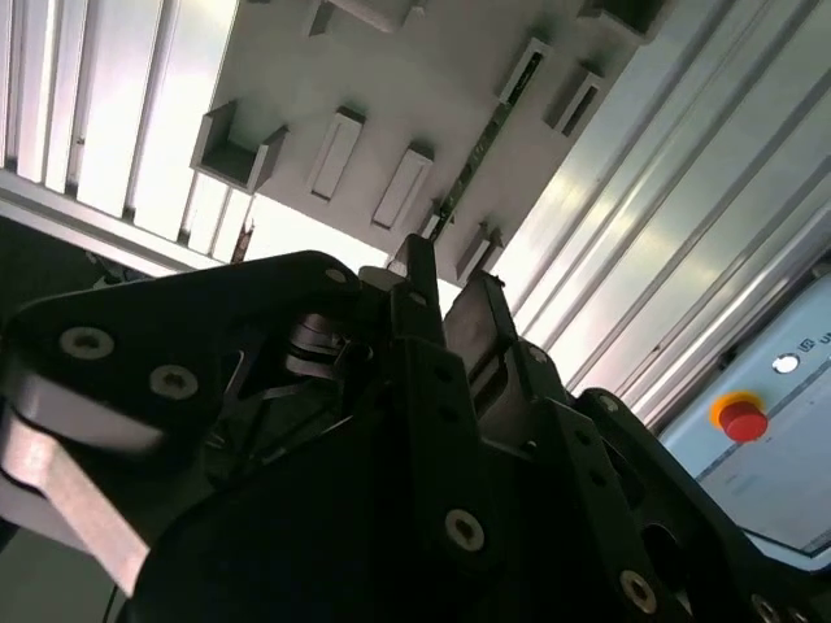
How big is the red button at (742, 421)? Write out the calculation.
True span ≈ 3.1 cm
Endpoints: (727, 406), (759, 438)
Span in the image = √((759 - 727)² + (438 - 406)²) = 45 px
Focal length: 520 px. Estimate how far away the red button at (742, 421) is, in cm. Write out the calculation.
Distance from the camera = focal length × true span / span in the image = 520 × 3.1 / 45 = 35.8 cm
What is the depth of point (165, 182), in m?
0.345
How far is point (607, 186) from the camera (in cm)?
33.4
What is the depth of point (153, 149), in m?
0.334
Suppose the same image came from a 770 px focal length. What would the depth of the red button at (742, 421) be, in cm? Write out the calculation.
Distance from the camera = focal length × true span / span in the image = 770 × 3.1 / 45 = 53.0 cm
